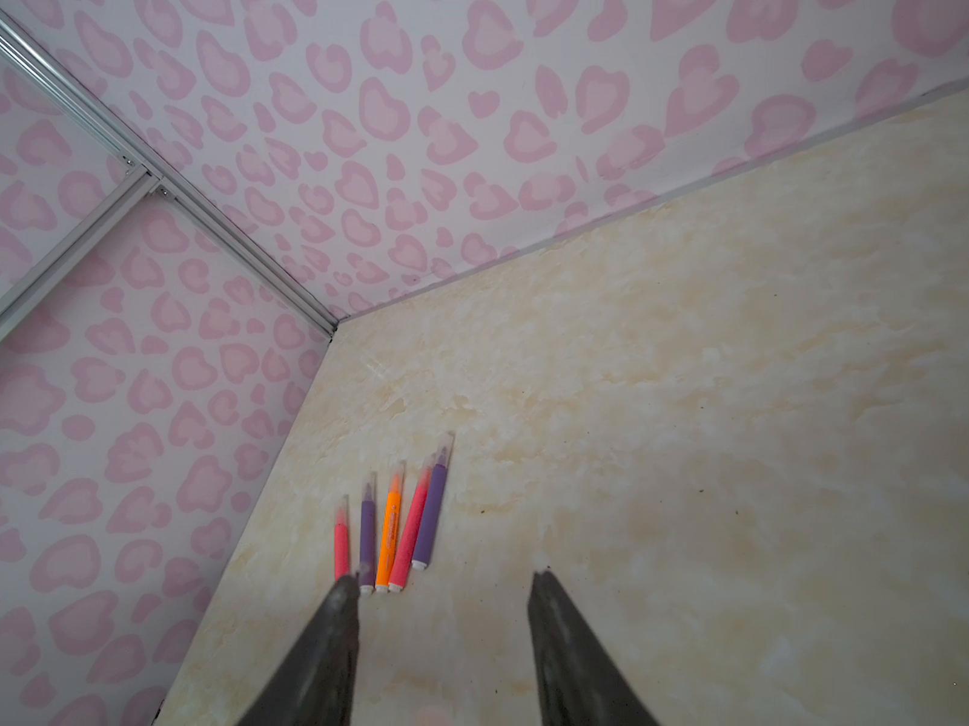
the purple pen near [422, 555] left/right of gripper ... left
left/right shift for the orange pen near [398, 470] (metres) ... 0.048 to the left
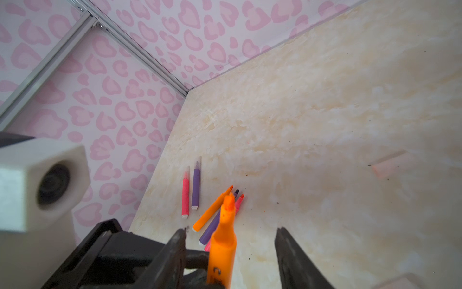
the purple pen near [196, 183] left/right of gripper ... left
left/right shift for the orange pen near [223, 241] (metres) ... 0.002 to the left
